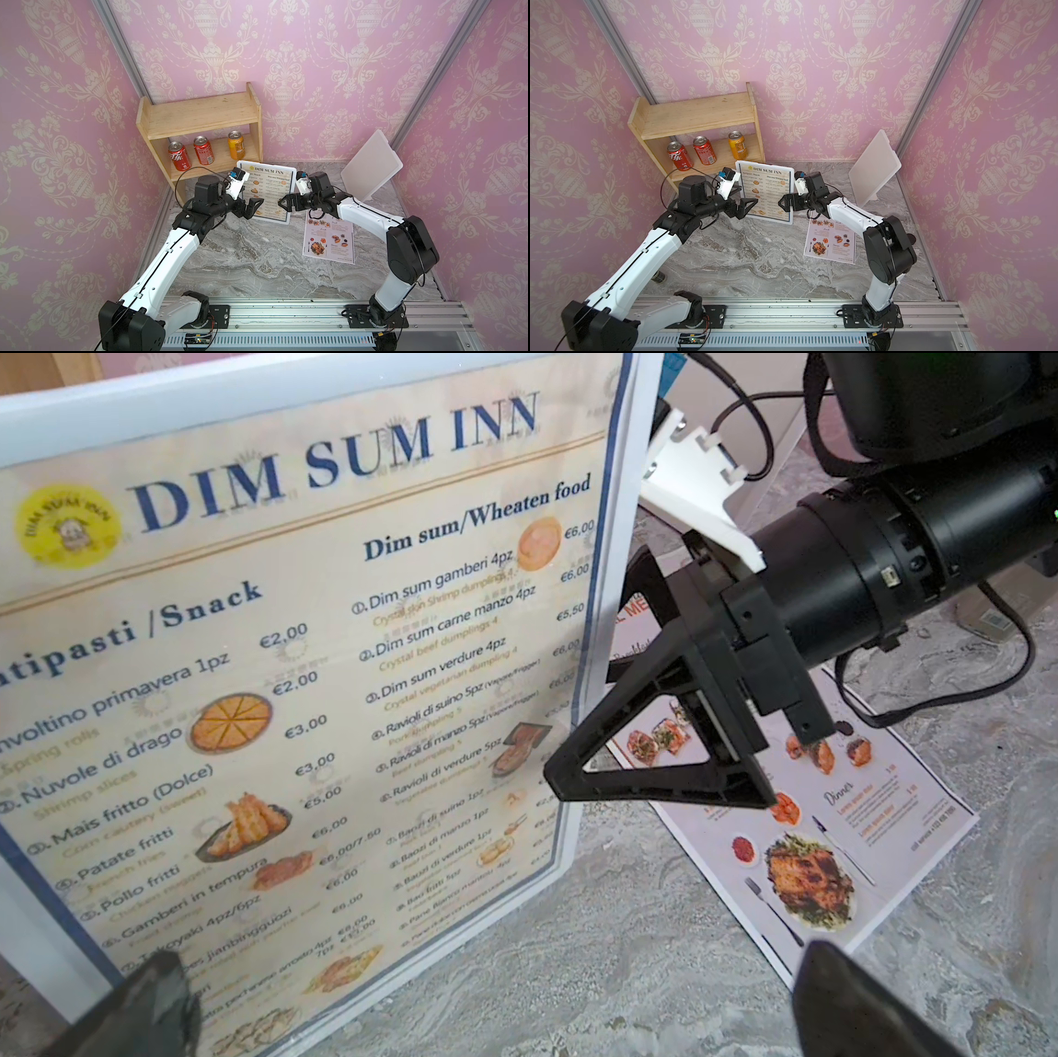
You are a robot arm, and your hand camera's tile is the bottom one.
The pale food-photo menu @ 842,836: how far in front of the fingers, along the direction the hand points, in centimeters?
25.6 centimeters
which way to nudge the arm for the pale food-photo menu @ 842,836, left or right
right
